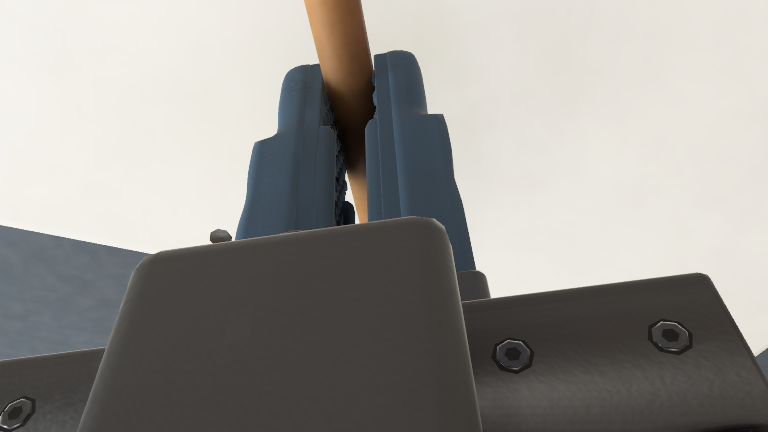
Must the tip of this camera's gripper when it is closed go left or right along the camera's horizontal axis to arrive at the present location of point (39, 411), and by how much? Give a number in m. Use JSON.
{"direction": "left", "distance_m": 0.036}

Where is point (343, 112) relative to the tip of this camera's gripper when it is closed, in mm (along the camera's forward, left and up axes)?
(-14, 3, -4)

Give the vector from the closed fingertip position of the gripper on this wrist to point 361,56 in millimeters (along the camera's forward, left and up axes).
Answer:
(-22, -2, 7)

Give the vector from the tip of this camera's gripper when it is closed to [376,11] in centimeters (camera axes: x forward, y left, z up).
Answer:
(11.0, -0.3, 6.2)

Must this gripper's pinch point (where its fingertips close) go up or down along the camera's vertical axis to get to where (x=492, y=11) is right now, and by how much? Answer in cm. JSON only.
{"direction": "up", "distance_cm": 6.3}

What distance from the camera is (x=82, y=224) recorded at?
0.348 meters

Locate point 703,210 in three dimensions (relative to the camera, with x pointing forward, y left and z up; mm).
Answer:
(359, -193, 3)

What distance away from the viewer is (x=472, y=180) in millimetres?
336

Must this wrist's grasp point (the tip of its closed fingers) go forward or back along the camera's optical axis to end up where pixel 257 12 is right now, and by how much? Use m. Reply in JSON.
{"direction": "forward", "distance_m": 0.108}

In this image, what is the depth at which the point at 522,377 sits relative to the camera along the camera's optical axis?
6.7 centimetres

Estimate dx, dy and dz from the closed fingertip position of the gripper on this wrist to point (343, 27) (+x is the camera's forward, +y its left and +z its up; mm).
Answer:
(-28, 2, 11)

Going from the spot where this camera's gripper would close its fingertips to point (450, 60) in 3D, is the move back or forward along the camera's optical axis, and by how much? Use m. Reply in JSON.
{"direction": "forward", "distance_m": 0.128}

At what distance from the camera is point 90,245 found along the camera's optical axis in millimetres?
1421

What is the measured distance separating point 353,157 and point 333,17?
37mm

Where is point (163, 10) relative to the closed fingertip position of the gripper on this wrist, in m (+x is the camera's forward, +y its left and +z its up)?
(0.106, 0.090, 0.061)

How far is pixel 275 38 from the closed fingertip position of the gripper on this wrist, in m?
0.135

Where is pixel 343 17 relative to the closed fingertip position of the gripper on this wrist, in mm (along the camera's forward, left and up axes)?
(-30, 2, 13)

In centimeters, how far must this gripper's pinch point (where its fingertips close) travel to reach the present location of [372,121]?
3.2
